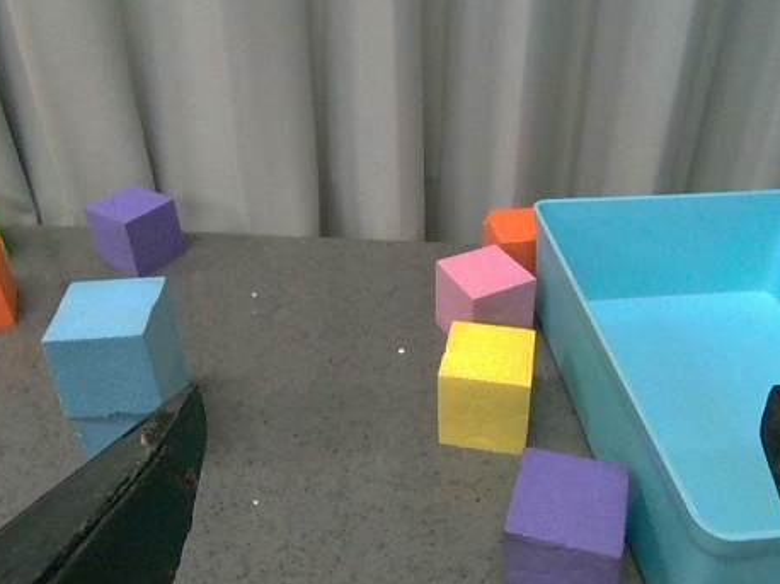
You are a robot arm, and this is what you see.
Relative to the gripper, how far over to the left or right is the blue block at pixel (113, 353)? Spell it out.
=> eighteen centimetres left
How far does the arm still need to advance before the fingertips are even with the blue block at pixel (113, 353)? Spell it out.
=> twenty-three centimetres
